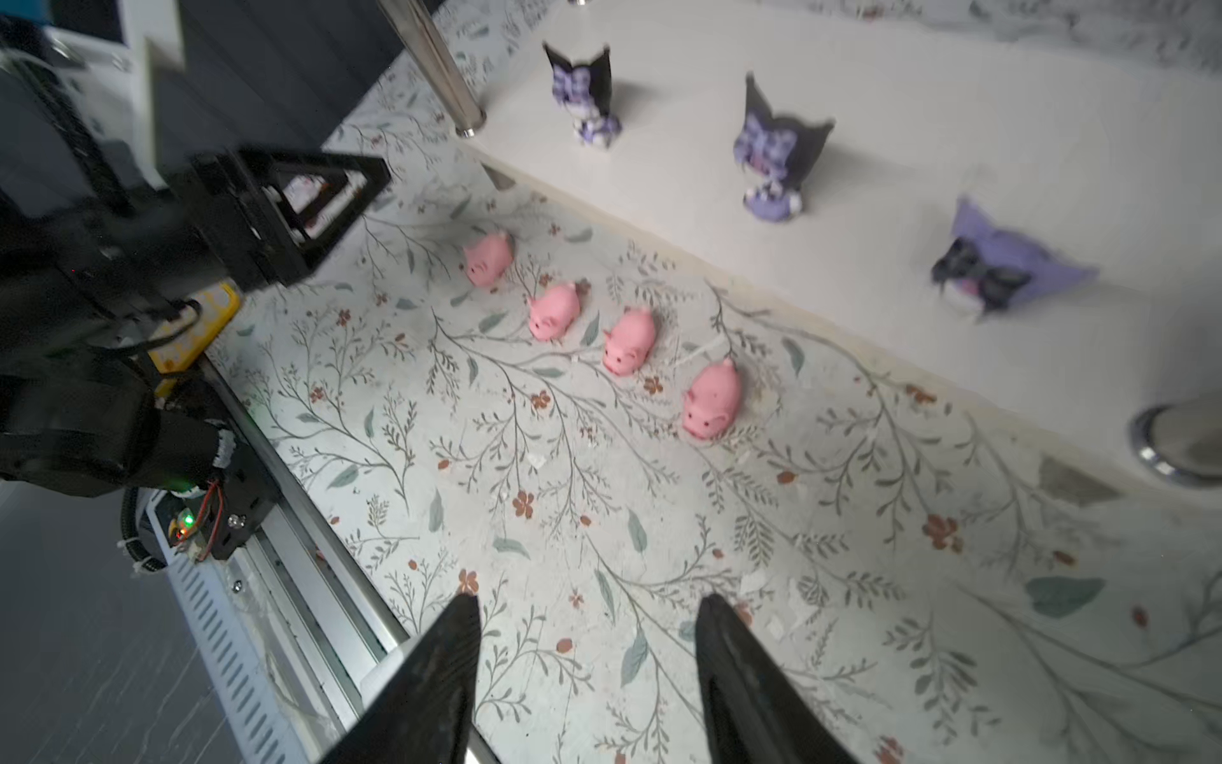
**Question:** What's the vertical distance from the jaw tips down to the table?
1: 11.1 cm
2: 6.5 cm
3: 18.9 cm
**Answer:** 3

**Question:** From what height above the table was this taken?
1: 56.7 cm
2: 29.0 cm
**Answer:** 2

